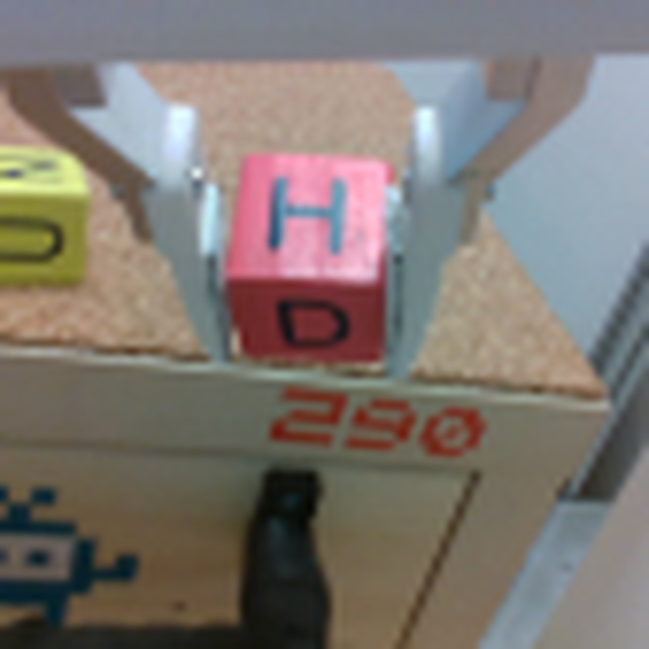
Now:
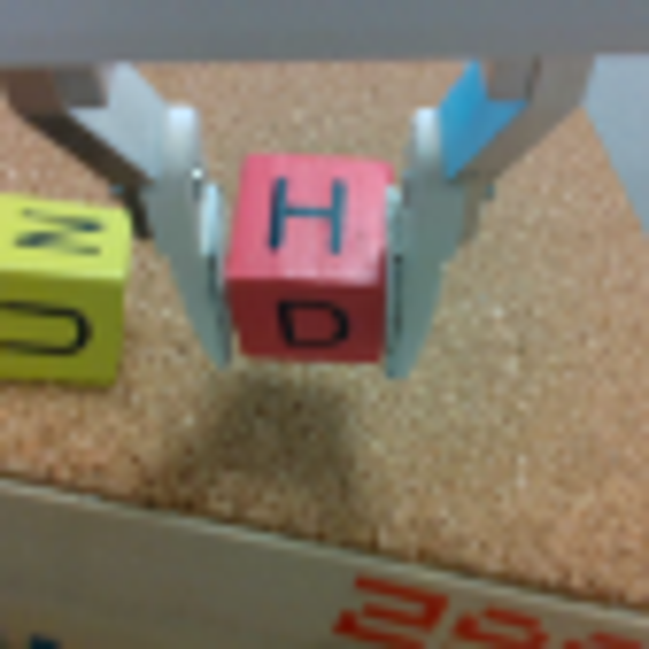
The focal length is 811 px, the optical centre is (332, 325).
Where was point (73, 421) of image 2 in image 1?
[61, 305]
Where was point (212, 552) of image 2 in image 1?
[179, 384]
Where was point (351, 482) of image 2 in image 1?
hidden
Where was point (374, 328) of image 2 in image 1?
moved
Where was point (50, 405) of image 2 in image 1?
[40, 296]
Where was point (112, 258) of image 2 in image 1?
[74, 183]
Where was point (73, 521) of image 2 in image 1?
[74, 373]
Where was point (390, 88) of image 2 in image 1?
[236, 70]
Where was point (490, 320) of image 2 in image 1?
hidden
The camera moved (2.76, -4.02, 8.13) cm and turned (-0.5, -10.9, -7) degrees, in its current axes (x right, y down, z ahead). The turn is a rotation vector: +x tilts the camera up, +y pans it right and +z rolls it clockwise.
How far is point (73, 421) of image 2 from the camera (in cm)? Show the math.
In image 1: (61, 305)
Lens distortion: small
Corrected for the turn = (61, 305) rotated by (0.5, 10.9, 7) degrees = (228, 277)
Disparity in x = 228 - 73 = 155 px
Pixels from centre = 228 - 332 = -104 px
Depth = (focal length · move right - pixels from centre · move ahead) / disparity = (811 · 2.76 - (-104) · 8.13) / 155 = (2238.36 - (-845.52)) / 155 = 3083.88 / 155 = 19.9 cm
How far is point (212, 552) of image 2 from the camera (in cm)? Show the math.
In image 1: (179, 384)
Lens distortion: small
Corrected for the turn = (179, 384) rotated by (0.5, 10.9, 7) degrees = (329, 366)
Disparity in y = 366 - 552 = -186 px
Pixels from centre = 366 - 325 = 41 px
Depth = (focal length · move down - pixels from centre · move ahead) / disparity = (811 · (-4.02) - 41 · 8.13) / (-186) = (-3260.22 - 333.33) / (-186) = -3593.55 / (-186) = 19.3 cm
